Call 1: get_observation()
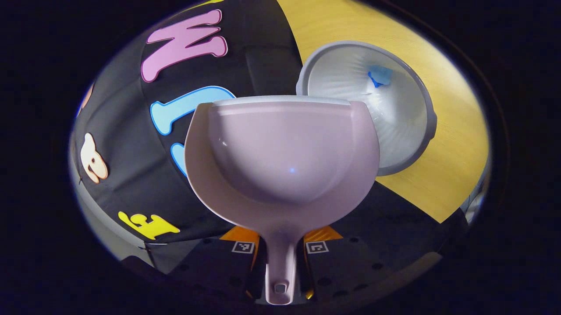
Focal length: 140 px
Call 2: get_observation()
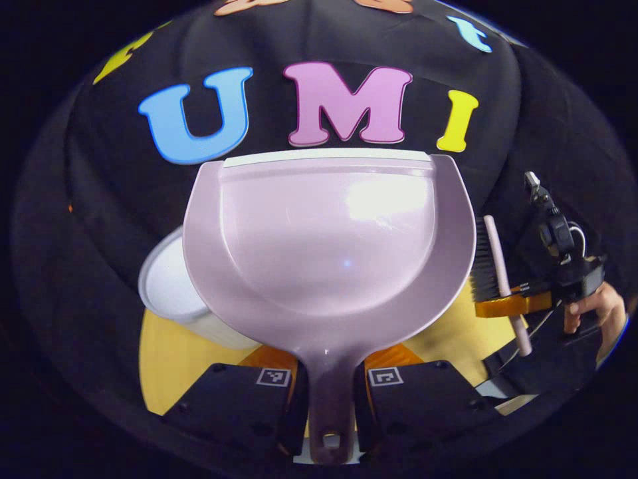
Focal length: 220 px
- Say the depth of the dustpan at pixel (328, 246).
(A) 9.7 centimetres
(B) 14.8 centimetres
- B
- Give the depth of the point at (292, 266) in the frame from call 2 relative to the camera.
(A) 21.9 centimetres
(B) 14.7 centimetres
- B
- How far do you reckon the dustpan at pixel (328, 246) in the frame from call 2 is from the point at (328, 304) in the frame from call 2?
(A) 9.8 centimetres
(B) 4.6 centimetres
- B
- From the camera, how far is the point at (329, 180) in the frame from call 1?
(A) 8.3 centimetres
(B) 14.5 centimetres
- B
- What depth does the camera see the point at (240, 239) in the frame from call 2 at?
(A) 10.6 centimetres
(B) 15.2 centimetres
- B
